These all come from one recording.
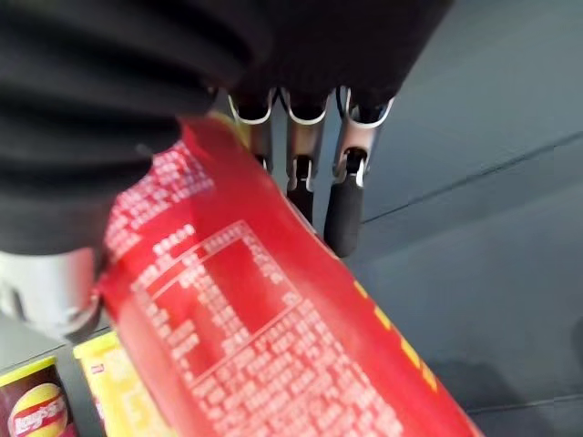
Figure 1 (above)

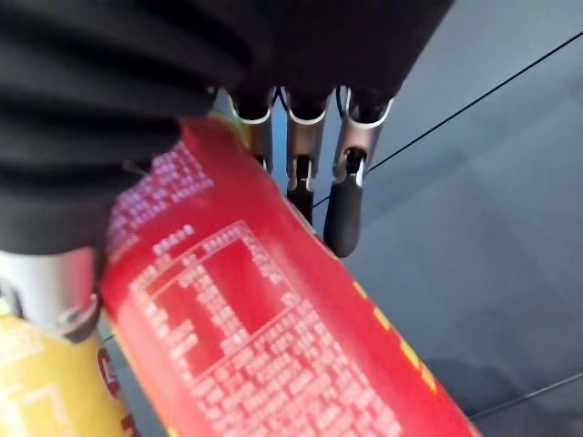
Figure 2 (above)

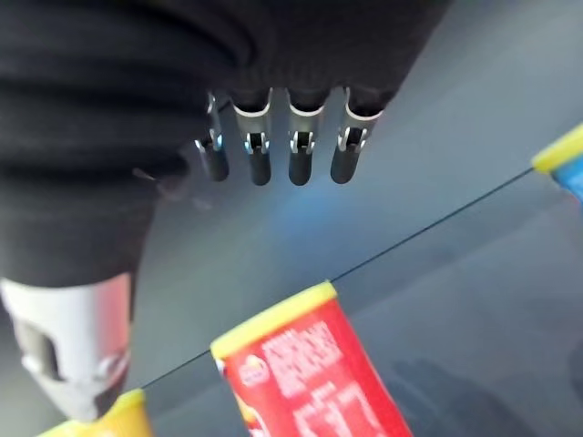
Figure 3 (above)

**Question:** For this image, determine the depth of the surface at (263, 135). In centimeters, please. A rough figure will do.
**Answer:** About 14 cm.

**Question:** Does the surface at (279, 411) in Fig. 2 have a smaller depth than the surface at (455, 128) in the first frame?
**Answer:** Yes.

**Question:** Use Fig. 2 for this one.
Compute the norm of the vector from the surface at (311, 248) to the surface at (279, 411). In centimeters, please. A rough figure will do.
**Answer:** About 4 cm.

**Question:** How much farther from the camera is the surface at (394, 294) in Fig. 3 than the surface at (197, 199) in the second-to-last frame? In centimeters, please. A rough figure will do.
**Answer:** 19 cm.

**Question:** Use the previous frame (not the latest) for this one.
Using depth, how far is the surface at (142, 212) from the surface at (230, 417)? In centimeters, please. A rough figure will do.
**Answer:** About 5 cm.

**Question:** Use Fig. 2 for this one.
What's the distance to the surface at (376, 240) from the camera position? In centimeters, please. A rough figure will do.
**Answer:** About 25 cm.

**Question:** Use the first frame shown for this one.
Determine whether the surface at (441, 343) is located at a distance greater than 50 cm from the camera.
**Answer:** No.

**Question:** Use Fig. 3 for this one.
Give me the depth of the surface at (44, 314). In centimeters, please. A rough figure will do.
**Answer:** About 6 cm.

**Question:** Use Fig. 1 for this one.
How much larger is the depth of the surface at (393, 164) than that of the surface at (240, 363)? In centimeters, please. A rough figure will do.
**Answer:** About 22 cm.

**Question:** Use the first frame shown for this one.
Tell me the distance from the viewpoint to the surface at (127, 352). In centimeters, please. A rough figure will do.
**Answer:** About 8 cm.

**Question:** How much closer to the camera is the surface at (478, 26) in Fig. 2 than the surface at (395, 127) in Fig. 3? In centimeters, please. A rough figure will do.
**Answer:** 7 cm.

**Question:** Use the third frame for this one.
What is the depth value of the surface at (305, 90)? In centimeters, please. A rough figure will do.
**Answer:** About 8 cm.

